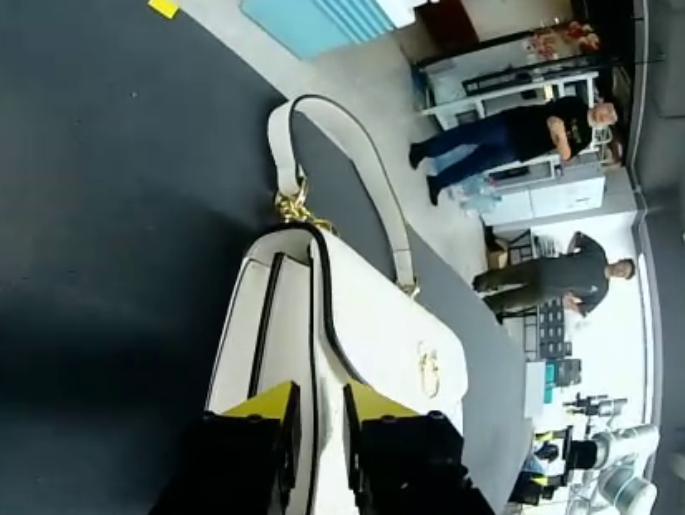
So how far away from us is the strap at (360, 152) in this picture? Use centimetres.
It's 26.2 centimetres away.
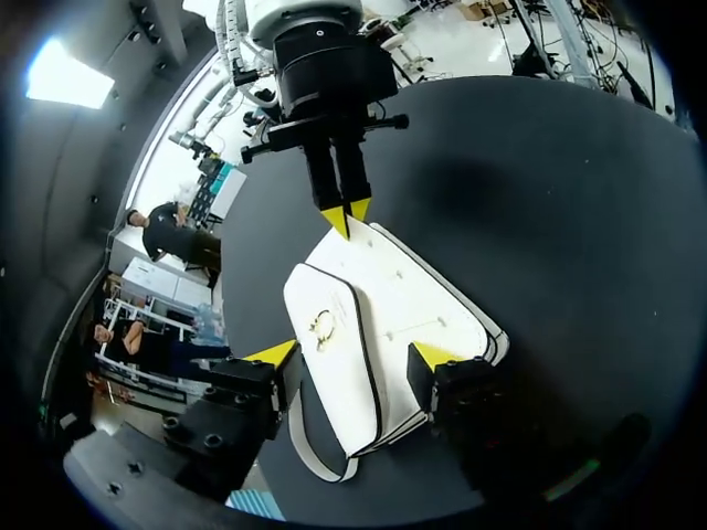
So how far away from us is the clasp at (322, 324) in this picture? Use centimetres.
It's 18.8 centimetres away.
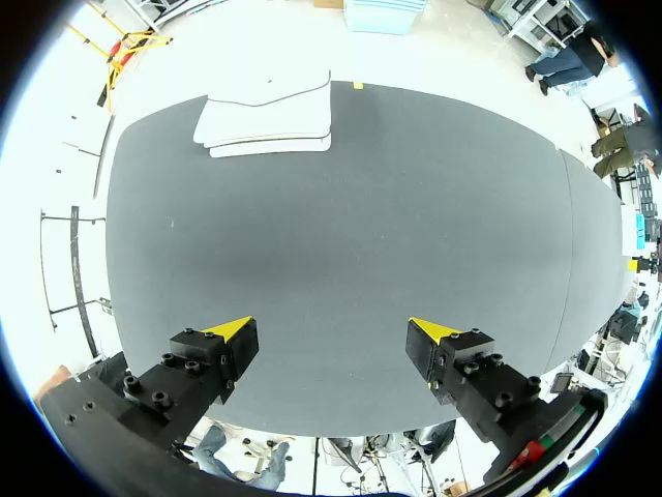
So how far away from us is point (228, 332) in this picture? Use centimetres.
It's 8.7 centimetres away.
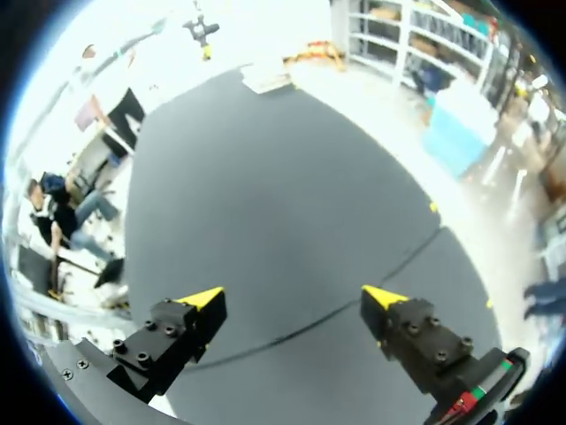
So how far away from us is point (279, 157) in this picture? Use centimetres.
It's 40.1 centimetres away.
